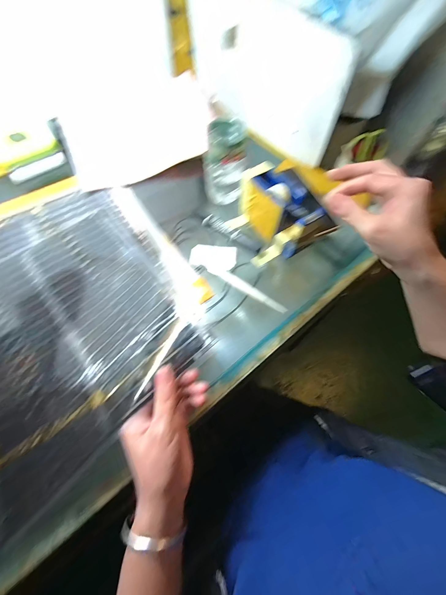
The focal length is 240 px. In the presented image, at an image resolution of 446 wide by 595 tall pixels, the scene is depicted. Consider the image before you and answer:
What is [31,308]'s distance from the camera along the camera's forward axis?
340 millimetres

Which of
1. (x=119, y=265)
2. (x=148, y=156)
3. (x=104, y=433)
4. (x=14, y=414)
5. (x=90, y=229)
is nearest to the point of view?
(x=104, y=433)

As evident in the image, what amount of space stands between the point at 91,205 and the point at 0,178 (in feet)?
0.702

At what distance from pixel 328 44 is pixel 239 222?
0.285 m

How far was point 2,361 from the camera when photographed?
0.304 m

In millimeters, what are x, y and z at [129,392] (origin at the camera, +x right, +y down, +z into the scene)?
(-97, 98, 248)

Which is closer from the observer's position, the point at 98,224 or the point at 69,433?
the point at 69,433

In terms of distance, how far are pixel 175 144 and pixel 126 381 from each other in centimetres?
48.4

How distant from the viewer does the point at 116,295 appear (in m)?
0.341

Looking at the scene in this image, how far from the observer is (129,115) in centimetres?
53.9

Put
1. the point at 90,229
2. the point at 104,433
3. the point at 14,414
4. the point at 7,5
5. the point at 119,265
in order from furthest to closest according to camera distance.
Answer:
the point at 7,5
the point at 90,229
the point at 119,265
the point at 14,414
the point at 104,433

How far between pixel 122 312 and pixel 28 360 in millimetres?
129

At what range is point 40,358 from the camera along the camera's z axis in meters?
0.308

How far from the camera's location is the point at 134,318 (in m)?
0.312

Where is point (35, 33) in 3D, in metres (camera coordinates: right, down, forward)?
(-0.533, -0.752, 0.681)

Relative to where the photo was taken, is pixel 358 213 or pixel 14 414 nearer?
pixel 358 213

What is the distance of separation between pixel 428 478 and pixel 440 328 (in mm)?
158

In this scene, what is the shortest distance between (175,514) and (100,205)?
1.526ft

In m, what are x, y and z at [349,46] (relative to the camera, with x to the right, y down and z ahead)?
(0.177, -0.350, 0.334)

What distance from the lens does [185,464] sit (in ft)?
0.796

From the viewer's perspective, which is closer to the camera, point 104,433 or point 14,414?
point 104,433

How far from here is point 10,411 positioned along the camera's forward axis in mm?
283

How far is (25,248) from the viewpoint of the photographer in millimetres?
390
